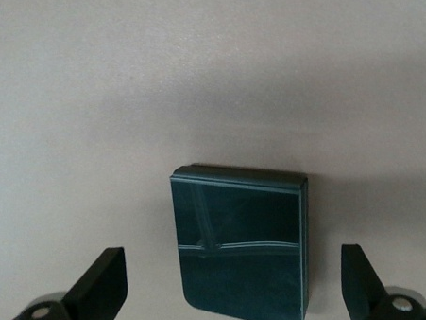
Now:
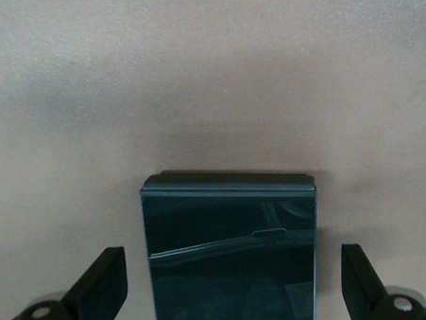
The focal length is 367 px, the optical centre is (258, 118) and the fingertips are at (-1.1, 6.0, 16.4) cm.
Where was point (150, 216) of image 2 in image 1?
[177, 198]
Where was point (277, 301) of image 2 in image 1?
[271, 280]
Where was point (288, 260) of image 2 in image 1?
[279, 247]
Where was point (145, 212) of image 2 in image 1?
[174, 195]
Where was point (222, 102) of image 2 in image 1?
[237, 111]
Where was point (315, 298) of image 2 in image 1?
[302, 283]
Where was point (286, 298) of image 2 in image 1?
[279, 279]
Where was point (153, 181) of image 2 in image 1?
[180, 170]
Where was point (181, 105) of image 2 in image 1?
[207, 111]
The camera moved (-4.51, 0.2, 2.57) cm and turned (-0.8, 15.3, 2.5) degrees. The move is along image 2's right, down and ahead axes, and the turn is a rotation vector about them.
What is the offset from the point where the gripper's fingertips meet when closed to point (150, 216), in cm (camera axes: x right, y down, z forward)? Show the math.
Same point in image 1: (177, 198)
Lens distortion: small
Without the rotation = (177, 198) rotated by (0.8, -15.3, -2.5) degrees = (69, 207)
Disparity in x = 69 - 150 = -81 px
Pixels from centre = 69 - 258 = -189 px
Depth = (focal length * move right - pixels from centre * move ahead) / disparity = (367 * (-4.51) - (-189) * 2.57) / (-81) = (-1655.17 - (-485.73)) / (-81) = -1169.44 / (-81) = 14.4 cm
Right of the camera = (x - centre x) * depth / focal length = (150 - 258) * 14.4 / 367 = -4.2 cm
Down from the camera = (y - centre y) * depth / focal length = (216 - 118) * 14.4 / 367 = 3.8 cm
From the fingertips = (right, down, depth) - fingertips = (-4.2, 3.8, 14.4) - (-1.1, 6.0, 16.4) = (-3.1, -2.2, -2.0) cm
Would closing now pinch that exact spot? no
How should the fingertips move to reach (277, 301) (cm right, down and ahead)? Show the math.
Same point in image 1: (271, 280)
Lens distortion: small
Without the rotation = (271, 280) rotated by (0.8, -15.3, -2.5) degrees = (179, 279)
Disparity in x = 179 - 277 = -98 px
Pixels from centre = 179 - 258 = -79 px
Depth = (focal length * move right - pixels from centre * move ahead) / disparity = (367 * (-4.51) - (-79) * 2.57) / (-98) = (-1655.17 - (-203.03)) / (-98) = -1452.14 / (-98) = 14.8 cm
Right of the camera = (x - centre x) * depth / focal length = (277 - 258) * 14.8 / 367 = 0.8 cm
Down from the camera = (y - centre y) * depth / focal length = (301 - 118) * 14.8 / 367 = 7.4 cm
From the fingertips = (right, down, depth) - fingertips = (0.8, 7.4, 14.8) - (-1.1, 6.0, 16.4) = (1.9, 1.4, -1.6) cm
Would closing now pinch that exact spot? maybe
